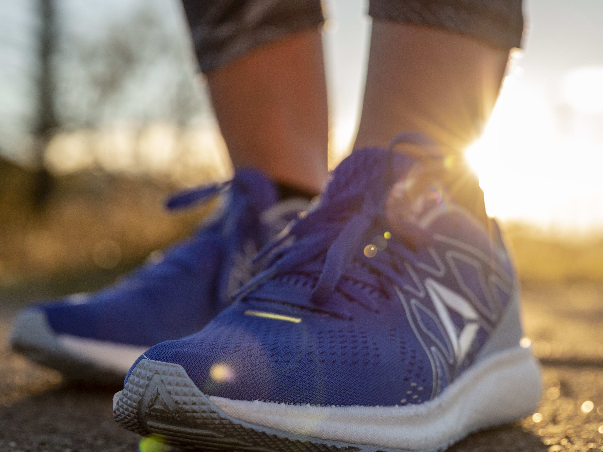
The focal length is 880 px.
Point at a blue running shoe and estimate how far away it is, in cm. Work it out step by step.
Pixel: (352, 334)
Edges: (125, 426), (509, 265)
Size in the image = √((509 − 125)² + (426 − 265)²) = 416 px
Real size ≈ 19.5 cm
Distance from the camera = focal length × real size ÷ size in the image = 880 × 19.5 ÷ 416 = 41.2 cm
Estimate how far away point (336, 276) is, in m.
0.412
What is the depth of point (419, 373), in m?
0.398
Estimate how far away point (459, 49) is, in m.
0.464
